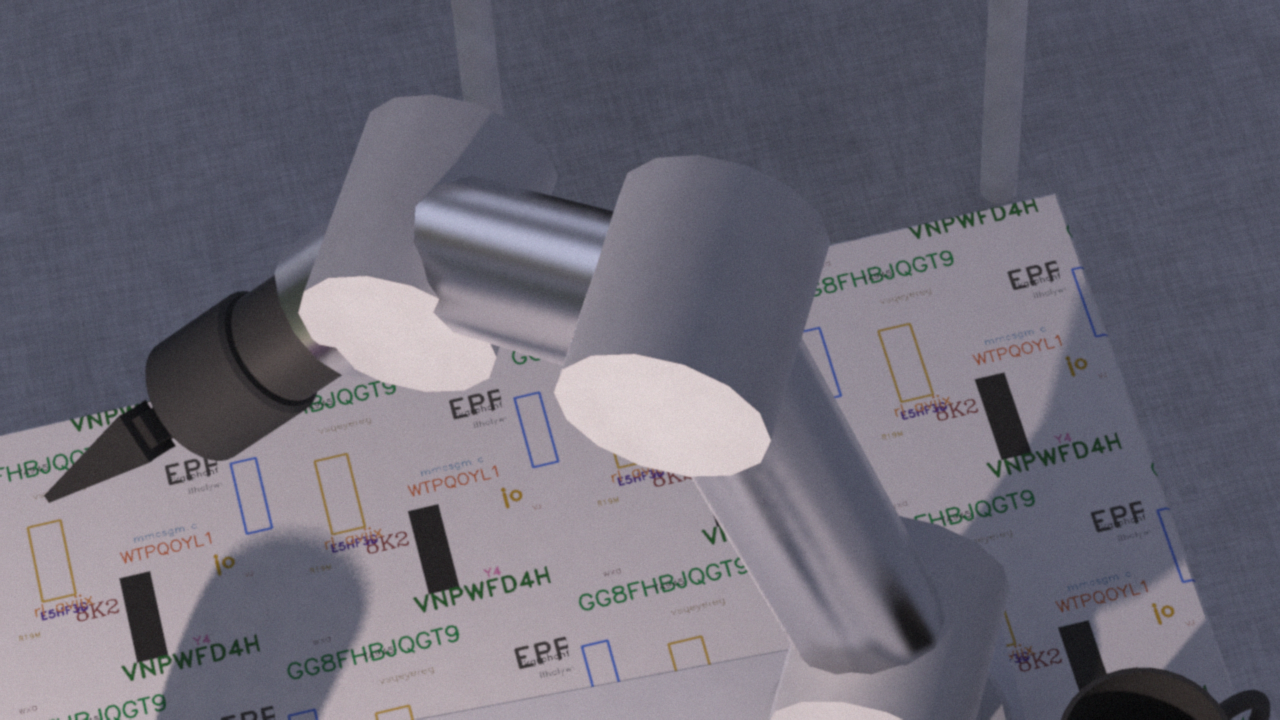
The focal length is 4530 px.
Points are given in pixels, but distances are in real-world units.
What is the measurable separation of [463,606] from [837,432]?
15.49 inches

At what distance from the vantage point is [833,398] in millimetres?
2130

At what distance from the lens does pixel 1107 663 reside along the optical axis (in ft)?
7.937

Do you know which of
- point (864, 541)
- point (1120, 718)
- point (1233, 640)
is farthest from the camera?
point (1233, 640)

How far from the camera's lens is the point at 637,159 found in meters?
3.436

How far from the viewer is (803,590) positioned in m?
2.175

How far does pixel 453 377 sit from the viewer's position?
7.315ft

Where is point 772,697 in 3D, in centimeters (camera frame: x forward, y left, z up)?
(237.9, -7.0, -17.7)

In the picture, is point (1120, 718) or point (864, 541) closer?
point (864, 541)

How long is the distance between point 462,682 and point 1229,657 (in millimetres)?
923

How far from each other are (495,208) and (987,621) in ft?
1.122

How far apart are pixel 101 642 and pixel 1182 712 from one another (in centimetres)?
58.4

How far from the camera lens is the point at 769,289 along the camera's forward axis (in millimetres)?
2027

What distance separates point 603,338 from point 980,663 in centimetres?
36.0

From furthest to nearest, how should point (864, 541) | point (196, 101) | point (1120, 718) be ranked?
point (196, 101), point (1120, 718), point (864, 541)

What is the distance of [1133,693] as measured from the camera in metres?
2.322

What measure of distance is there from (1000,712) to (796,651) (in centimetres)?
15.7

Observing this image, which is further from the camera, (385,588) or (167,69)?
(167,69)

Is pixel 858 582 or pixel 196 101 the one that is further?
pixel 196 101

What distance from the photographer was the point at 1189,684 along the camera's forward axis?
229.7cm

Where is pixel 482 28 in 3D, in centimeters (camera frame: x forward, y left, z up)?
(321.3, 11.2, 23.5)

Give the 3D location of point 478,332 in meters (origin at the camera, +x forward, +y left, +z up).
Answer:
(2.161, 0.077, 0.013)

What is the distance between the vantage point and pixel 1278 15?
3.482 meters
